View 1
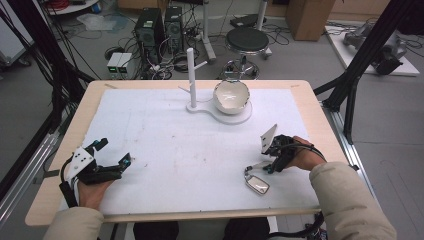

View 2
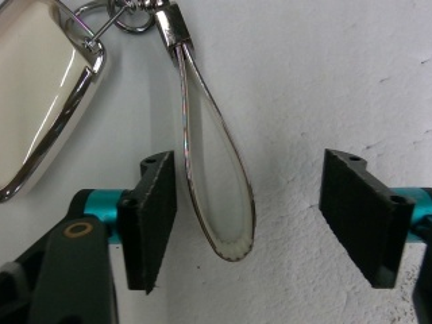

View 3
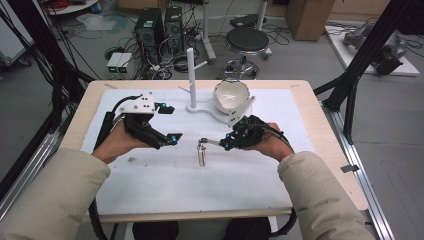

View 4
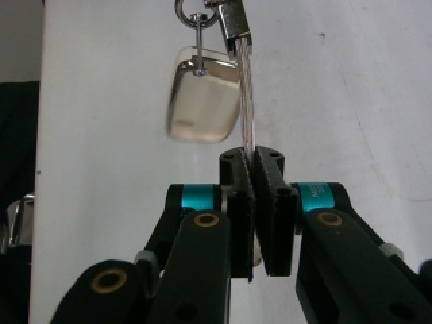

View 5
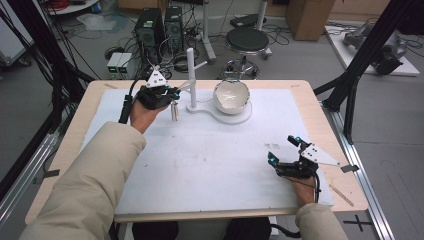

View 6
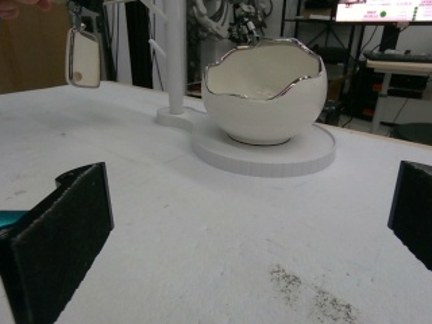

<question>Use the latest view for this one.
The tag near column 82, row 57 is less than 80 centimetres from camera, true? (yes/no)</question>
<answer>yes</answer>
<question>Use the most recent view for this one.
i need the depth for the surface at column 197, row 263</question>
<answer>The camera is 18 centimetres from the surface at column 197, row 263.</answer>
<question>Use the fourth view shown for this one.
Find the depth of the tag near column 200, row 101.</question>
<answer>About 15 centimetres from the camera.</answer>
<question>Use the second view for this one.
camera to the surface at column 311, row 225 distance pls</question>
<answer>About 12 centimetres from the camera.</answer>
